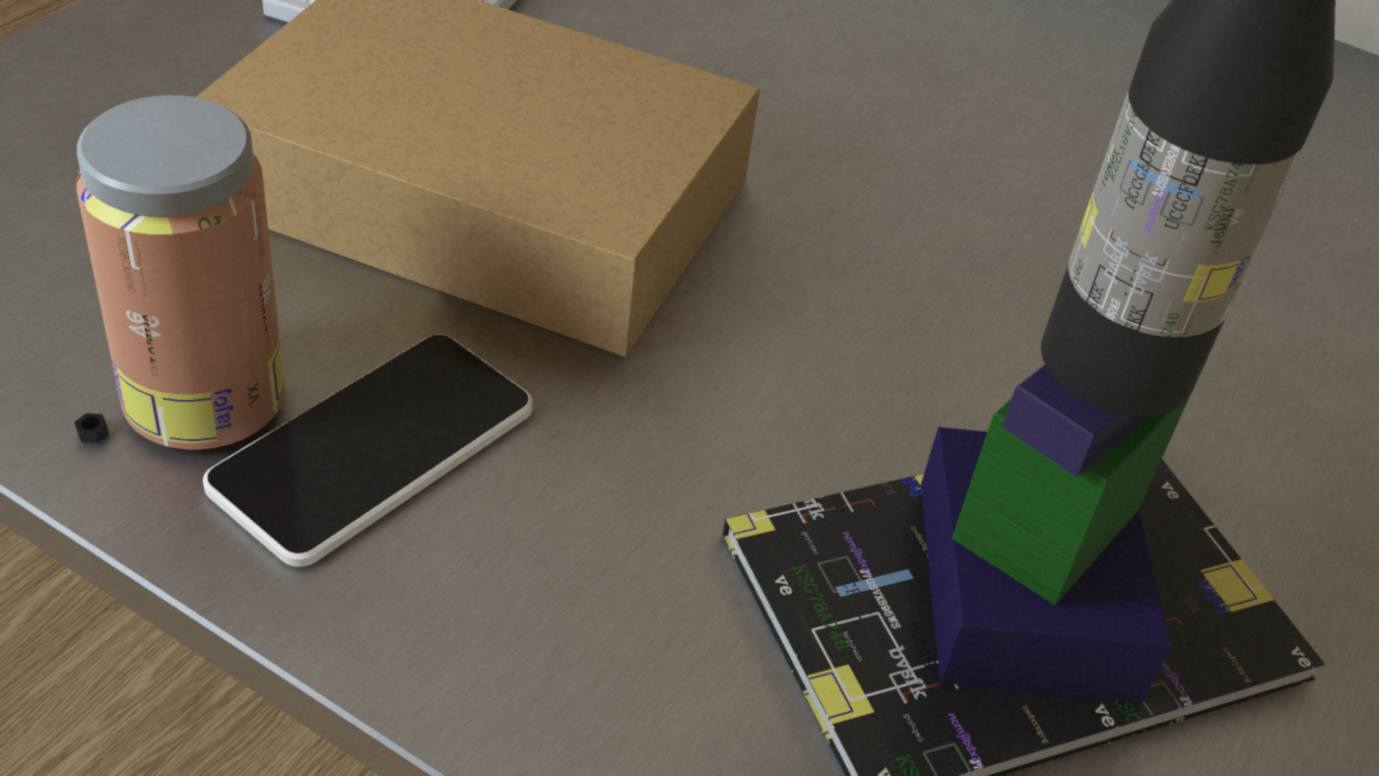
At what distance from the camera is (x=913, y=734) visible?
2.092ft

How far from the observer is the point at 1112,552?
666mm

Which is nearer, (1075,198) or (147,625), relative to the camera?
(1075,198)

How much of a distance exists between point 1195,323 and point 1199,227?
44mm

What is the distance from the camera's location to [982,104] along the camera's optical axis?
1.009 metres

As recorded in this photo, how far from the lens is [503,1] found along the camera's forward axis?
1019 mm

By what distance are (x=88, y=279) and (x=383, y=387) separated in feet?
0.578

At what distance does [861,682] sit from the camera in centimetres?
65.3

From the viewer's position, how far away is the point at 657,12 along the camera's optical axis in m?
1.051

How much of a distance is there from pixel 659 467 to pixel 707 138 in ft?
0.640

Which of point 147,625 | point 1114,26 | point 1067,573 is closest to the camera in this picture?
point 1067,573

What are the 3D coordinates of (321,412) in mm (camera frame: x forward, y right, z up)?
(739, -174, -11)

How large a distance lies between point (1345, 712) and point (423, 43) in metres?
0.582

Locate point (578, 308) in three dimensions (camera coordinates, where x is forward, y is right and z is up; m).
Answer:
(0.791, -0.056, 0.040)

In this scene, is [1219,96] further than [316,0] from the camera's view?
No

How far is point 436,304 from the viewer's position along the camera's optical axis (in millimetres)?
815

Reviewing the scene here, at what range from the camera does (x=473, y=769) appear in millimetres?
619
